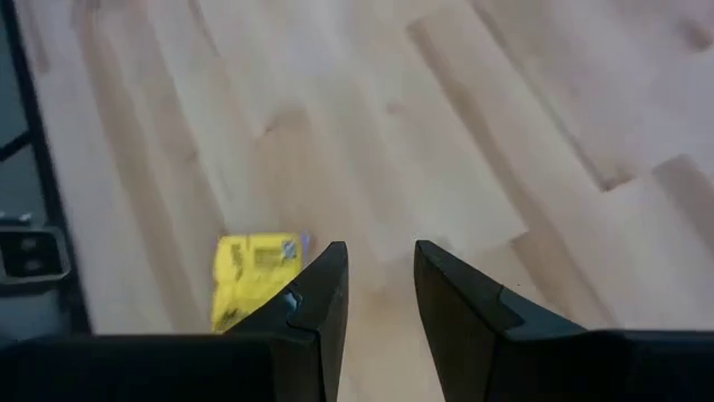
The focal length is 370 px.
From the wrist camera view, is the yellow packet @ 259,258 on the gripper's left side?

Yep.

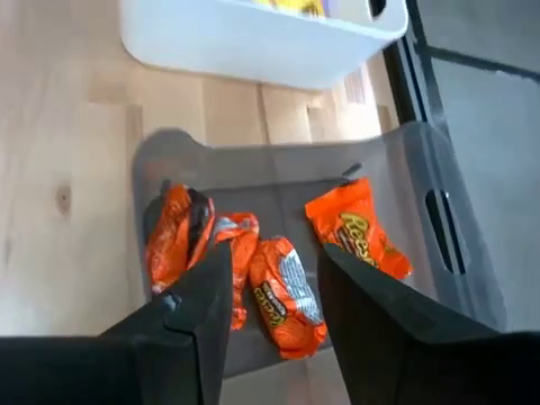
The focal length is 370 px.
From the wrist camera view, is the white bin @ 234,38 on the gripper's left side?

Yep.

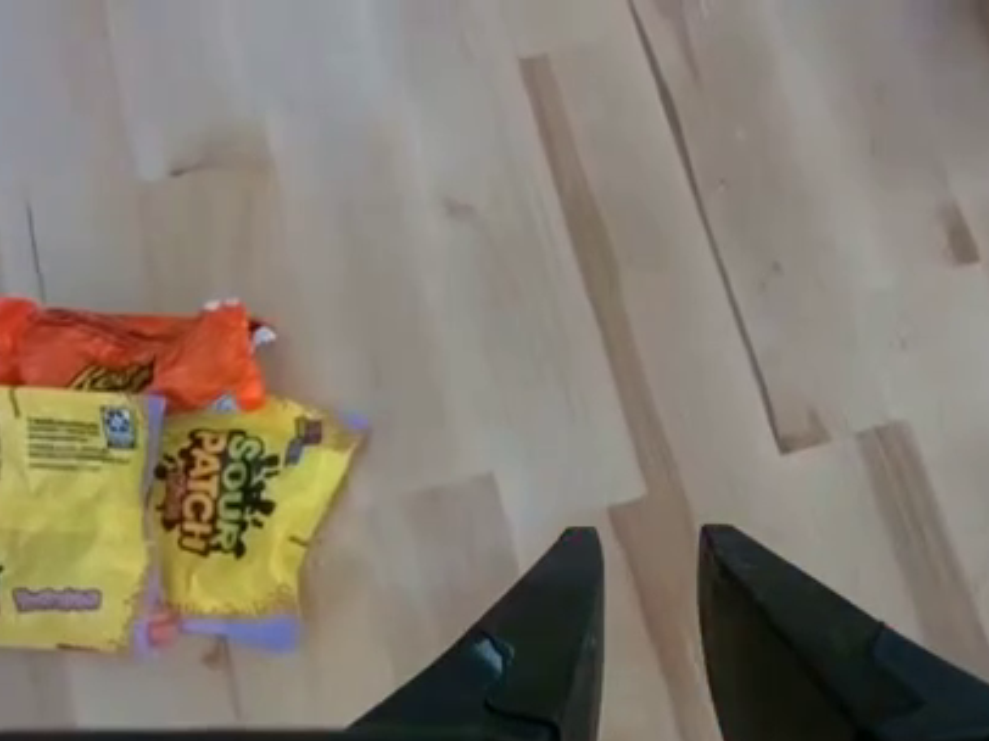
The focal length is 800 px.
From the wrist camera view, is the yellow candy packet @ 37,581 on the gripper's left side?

Yep.

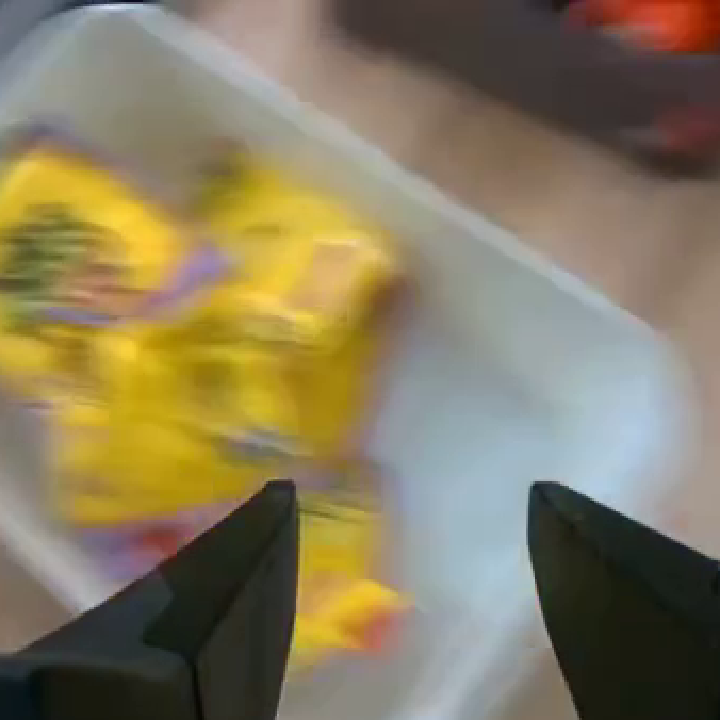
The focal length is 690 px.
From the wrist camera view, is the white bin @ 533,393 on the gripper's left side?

Nope.

